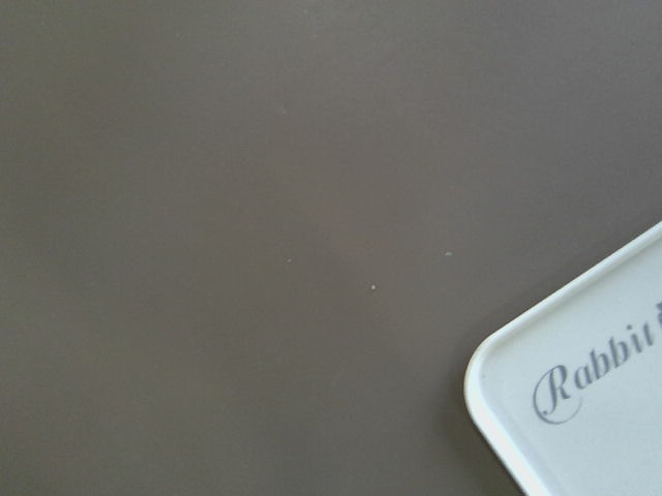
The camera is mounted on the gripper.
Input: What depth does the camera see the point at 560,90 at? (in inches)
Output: 10.2 in
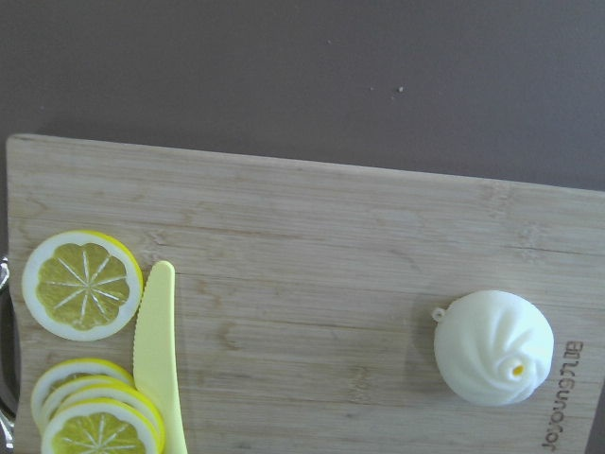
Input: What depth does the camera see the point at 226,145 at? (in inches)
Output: 9.1 in
